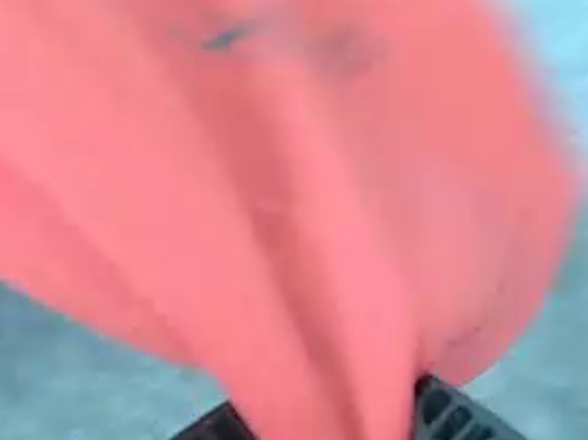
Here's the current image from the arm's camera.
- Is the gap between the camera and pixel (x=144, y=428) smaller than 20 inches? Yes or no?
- yes
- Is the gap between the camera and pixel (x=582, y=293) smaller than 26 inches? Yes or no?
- yes
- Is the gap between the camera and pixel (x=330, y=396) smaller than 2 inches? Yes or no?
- no
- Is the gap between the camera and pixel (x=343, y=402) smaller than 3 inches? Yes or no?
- no
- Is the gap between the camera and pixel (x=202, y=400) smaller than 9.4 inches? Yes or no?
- no
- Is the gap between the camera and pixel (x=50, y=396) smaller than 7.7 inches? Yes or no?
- no
